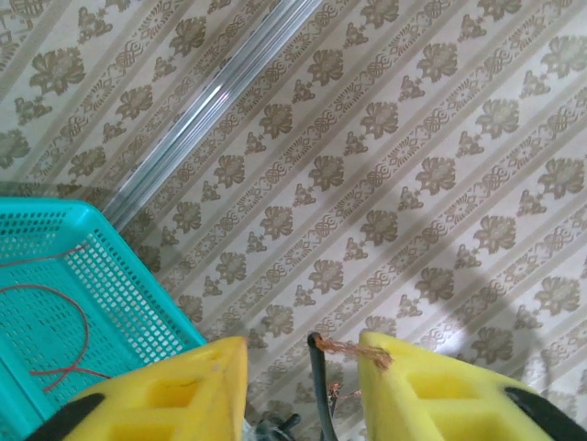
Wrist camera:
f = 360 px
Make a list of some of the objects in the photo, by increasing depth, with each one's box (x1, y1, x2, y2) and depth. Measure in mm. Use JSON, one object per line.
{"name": "teal plastic basket", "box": [0, 198, 205, 440], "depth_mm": 602}
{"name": "silver metal strip", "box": [104, 0, 321, 231], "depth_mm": 651}

